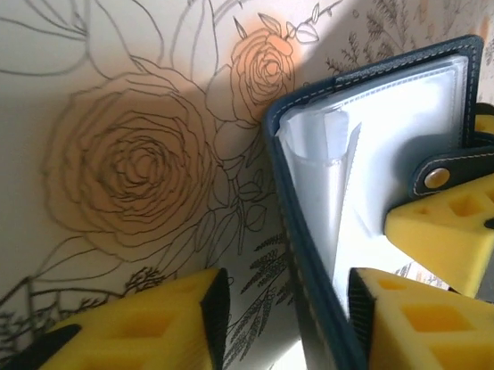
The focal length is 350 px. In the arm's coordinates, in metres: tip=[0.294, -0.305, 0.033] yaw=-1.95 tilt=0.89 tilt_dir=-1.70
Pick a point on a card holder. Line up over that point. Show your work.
Card holder: pixel (355, 138)
Spot straight below the gripper: (241, 260)
Offset right in the picture ≈ 0.034 m
Offset up in the picture ≈ 0.034 m
Picture right, in the arm's axes = (cos(yaw), sin(yaw)) = (cos(-1.95), sin(-1.95)) = (-0.370, -0.929)
Picture up, in the arm's axes = (-sin(yaw), cos(yaw)) = (0.929, -0.370)
Move = offset right × picture right + offset up × picture up = 0.034 × (-0.370, -0.929) + 0.034 × (0.929, -0.370) = (0.019, -0.044) m
Goal = tip + move = (0.294, -0.305) + (0.019, -0.044) = (0.313, -0.349) m
Length of the move = √(0.019² + (-0.044)²) = 0.048 m
Already lined up (within 0.02 m)? 0.048 ≥ 0.02, so no
